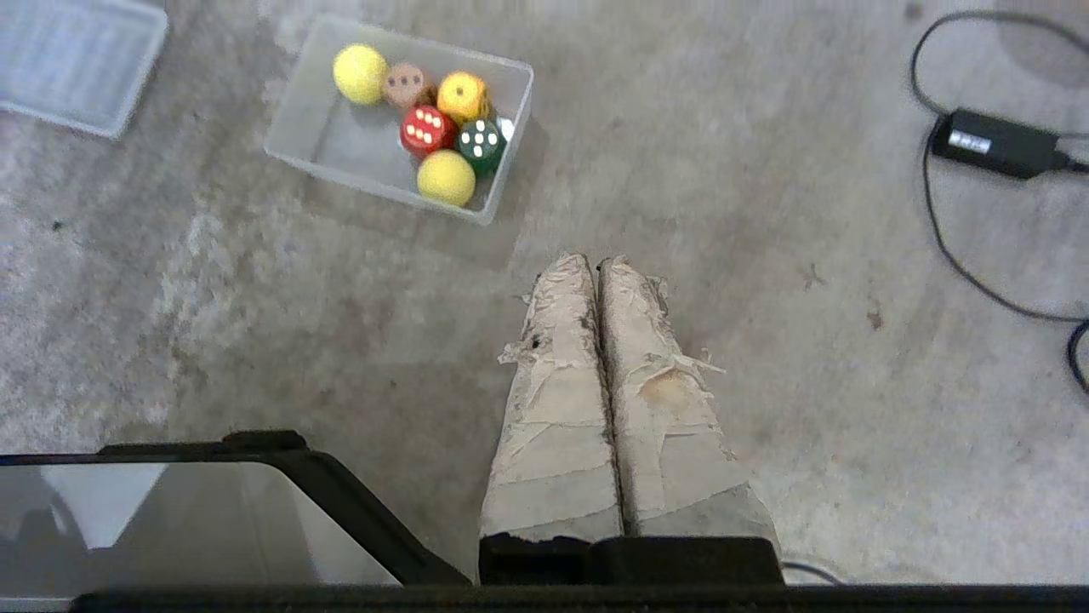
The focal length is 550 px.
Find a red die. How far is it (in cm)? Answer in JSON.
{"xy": [424, 128], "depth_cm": 61.7}
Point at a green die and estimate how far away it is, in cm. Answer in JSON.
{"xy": [481, 146], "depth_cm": 60.9}
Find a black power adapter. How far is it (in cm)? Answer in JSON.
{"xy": [993, 144], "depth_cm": 59.8}
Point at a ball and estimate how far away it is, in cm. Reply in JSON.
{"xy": [361, 74], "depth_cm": 62.7}
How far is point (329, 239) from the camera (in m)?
0.661
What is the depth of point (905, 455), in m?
0.590
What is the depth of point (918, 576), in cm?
57.8
